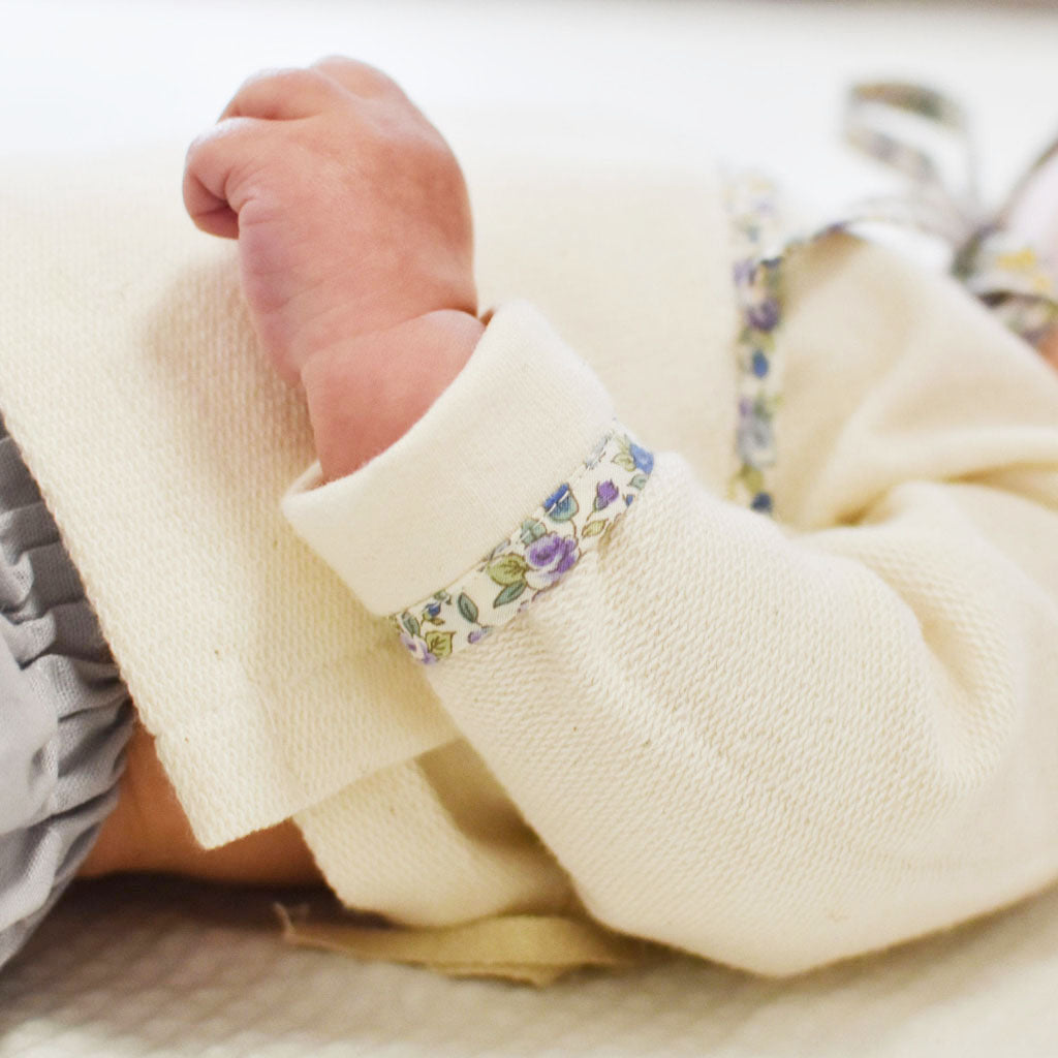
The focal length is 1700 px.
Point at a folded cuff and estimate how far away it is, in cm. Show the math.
Location: (457, 468)
Edges: (337, 572), (581, 360)
Apparent size = sqrt((581 - 337)^2 + (572 - 360)^2) = 323 px
Real size ≈ 6.2 cm
Depth = focal length * real size / apparent size = 1700 * 6.2 / 323 = 32.6 cm
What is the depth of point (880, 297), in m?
0.430
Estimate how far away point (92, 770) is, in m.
0.341
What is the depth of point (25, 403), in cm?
33.9
